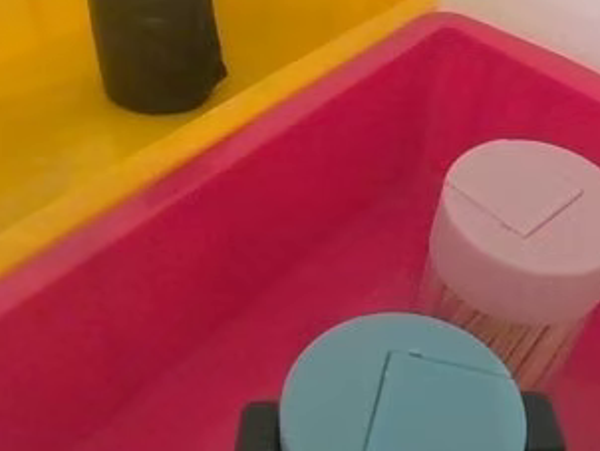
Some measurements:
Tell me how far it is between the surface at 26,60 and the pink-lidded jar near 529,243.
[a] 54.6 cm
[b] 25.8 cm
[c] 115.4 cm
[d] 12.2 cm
[b] 25.8 cm
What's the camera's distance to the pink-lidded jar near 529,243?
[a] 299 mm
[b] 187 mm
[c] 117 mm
[b] 187 mm
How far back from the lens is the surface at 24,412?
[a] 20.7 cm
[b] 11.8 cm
[a] 20.7 cm
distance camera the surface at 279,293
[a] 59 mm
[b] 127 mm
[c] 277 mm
[c] 277 mm
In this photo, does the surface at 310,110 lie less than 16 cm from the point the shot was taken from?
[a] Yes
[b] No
[b] No
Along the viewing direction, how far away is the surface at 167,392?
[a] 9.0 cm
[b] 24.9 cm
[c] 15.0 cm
[b] 24.9 cm
